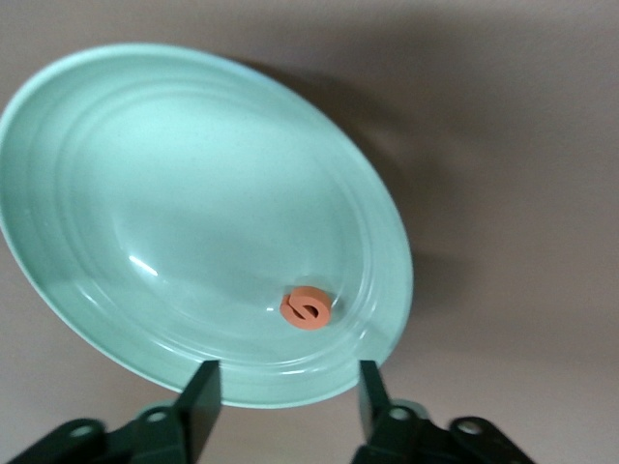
(1) From the camera, how far is the spot at pixel x=480, y=394?
Solution: The spot at pixel x=480, y=394 sits about 230 millimeters away.
(2) From the camera, how far is the spot at pixel x=51, y=92?
Solution: The spot at pixel x=51, y=92 sits about 140 millimeters away.
(3) From the camera, how far is the spot at pixel x=551, y=250?
Solution: The spot at pixel x=551, y=250 sits about 170 millimeters away.
(4) From the camera, how far is the spot at pixel x=56, y=126?
Solution: The spot at pixel x=56, y=126 sits about 159 millimeters away.
(5) From the camera, how far is the spot at pixel x=203, y=156?
Solution: The spot at pixel x=203, y=156 sits about 170 millimeters away.
(6) From the camera, how far is the spot at pixel x=78, y=280?
Solution: The spot at pixel x=78, y=280 sits about 214 millimeters away.
(7) I want to know how far the spot at pixel x=203, y=314 is from the camera.
Solution: Approximately 227 millimeters.
